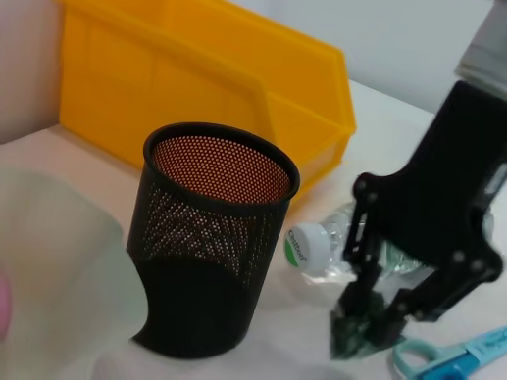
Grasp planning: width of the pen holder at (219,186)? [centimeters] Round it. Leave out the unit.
7
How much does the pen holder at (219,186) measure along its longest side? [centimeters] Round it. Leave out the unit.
13
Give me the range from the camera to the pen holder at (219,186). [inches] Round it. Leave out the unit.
14
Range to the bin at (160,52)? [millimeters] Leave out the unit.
417
